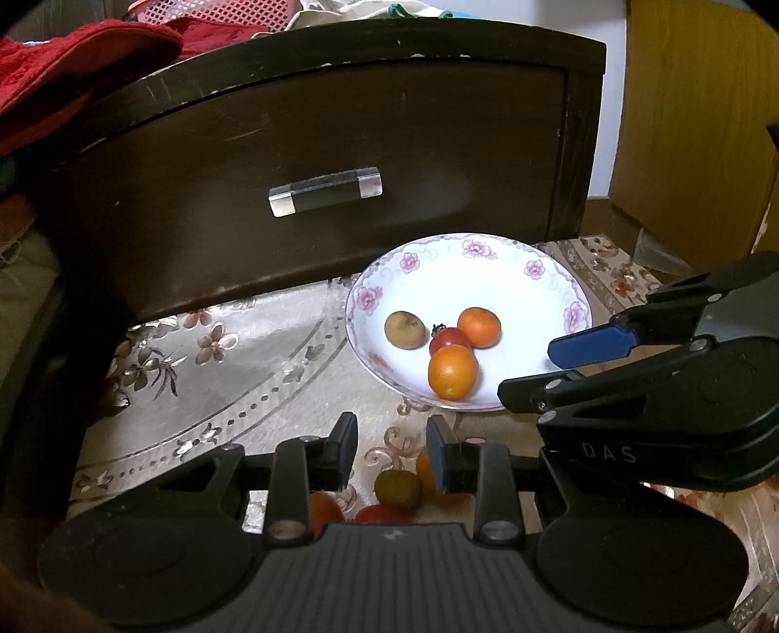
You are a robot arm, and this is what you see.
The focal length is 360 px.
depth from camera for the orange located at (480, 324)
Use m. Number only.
0.242
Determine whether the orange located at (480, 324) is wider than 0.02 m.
Yes.
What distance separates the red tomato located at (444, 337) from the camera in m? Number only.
0.234
